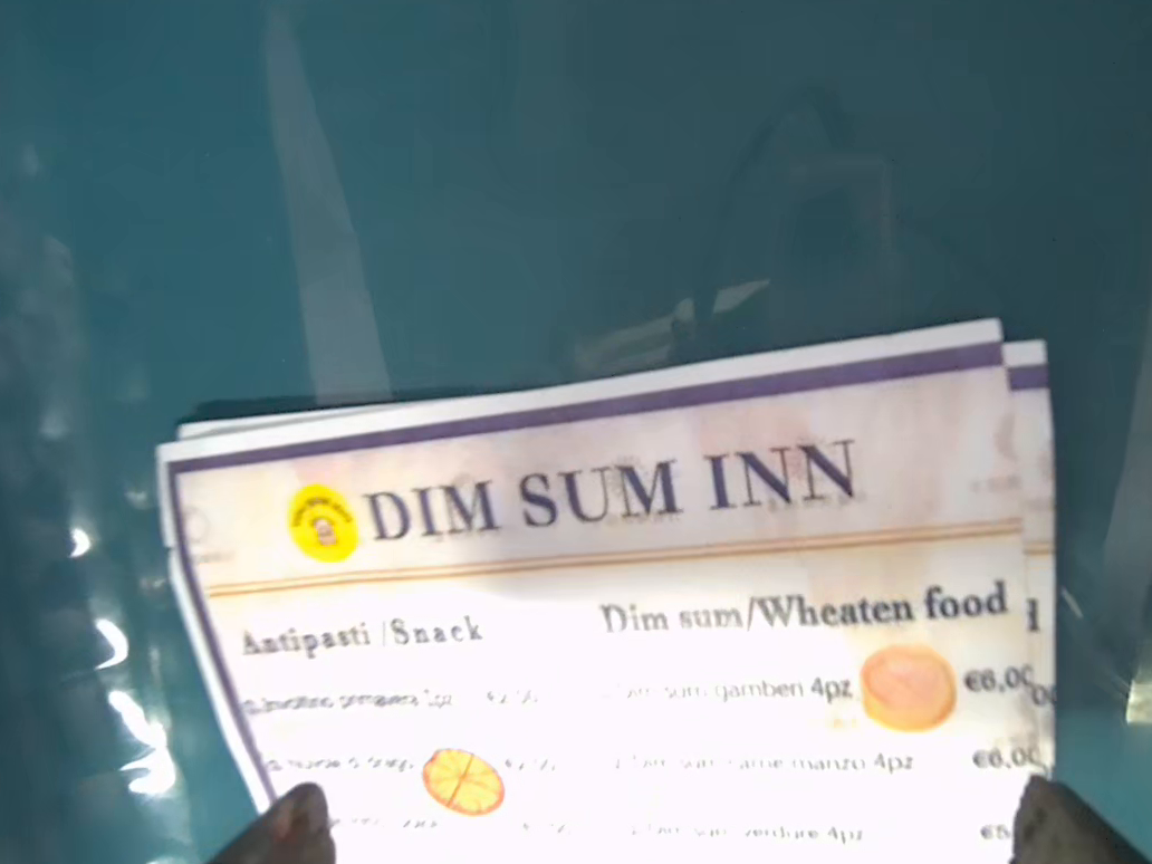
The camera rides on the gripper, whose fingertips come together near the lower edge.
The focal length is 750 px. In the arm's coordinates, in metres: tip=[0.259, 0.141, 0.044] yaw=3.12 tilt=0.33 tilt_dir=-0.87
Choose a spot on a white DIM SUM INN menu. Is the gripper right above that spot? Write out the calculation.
White DIM SUM INN menu: pixel (637, 635)
Going straight down, the gripper lands at: (712, 700)
Gap right in the image ≈ -0.012 m
Gap up in the image ≈ 0.010 m
Image right, in the arm's axes = (cos(yaw), sin(yaw)) = (cos(3.12), sin(3.12)) = (-1.000, 0.022)
Image up, in the arm's axes = (-sin(yaw), cos(yaw)) = (-0.022, -1.000)
Move = gap right × image right + gap up × image up = -0.012 × (-1.000, 0.022) + 0.010 × (-0.022, -1.000) = (0.012, -0.010) m
New position = tip + move = (0.259, 0.141) + (0.012, -0.010) = (0.271, 0.131) m
Length of the move = √(0.012² + (-0.010)²) = 0.016 m
Lined up (within 0.02 m)? 0.016 < 0.02, so yes
